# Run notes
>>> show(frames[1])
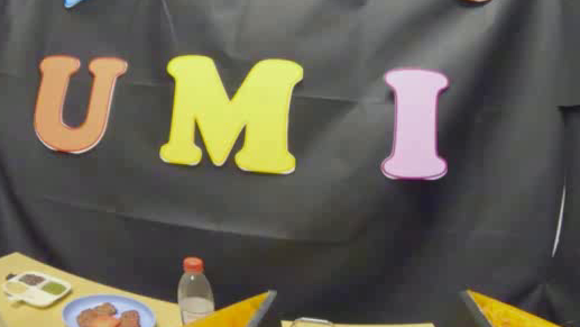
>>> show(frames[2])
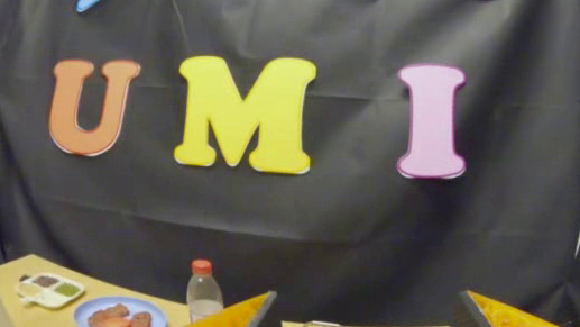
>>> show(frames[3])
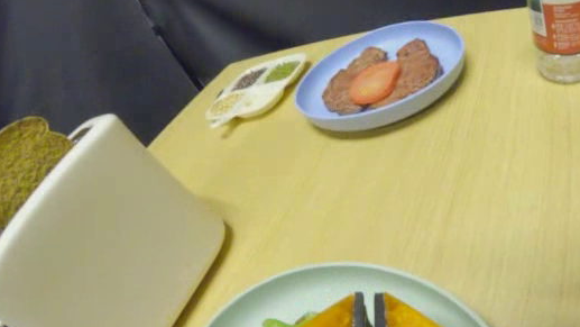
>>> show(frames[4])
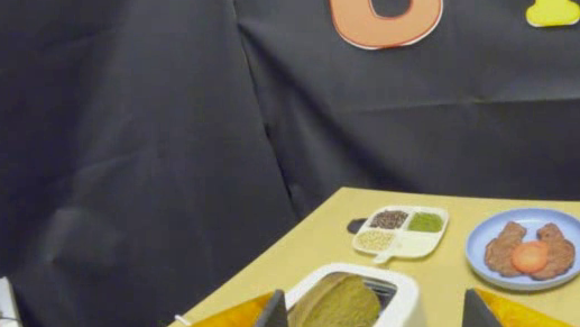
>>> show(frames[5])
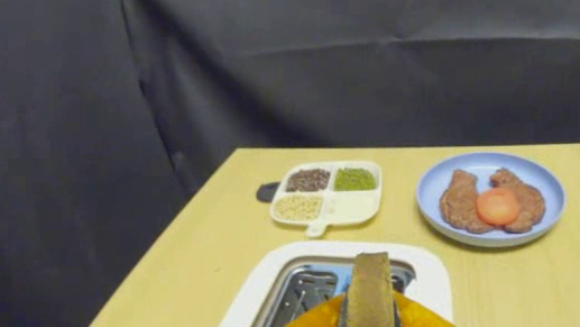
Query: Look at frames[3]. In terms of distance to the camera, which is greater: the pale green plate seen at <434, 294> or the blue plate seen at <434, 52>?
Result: I'd go with the blue plate.
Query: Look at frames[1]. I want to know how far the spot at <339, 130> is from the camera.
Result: Roughly 87.5 centimeters from the viewpoint.
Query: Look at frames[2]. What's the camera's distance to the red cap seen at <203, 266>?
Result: The red cap seen at <203, 266> sits about 57.3 centimeters away.
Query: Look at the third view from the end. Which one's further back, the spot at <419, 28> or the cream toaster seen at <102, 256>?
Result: That would be the spot at <419, 28>.
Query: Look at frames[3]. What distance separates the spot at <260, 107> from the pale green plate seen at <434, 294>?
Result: That's roughly 40.4 centimeters.
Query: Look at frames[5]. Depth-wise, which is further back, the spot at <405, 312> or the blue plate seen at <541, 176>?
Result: It would be the blue plate seen at <541, 176>.
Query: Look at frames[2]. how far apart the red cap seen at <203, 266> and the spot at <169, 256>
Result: I'd say 40.8 centimeters.
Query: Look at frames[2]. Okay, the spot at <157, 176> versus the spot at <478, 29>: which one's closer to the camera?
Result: The spot at <478, 29>, I think.
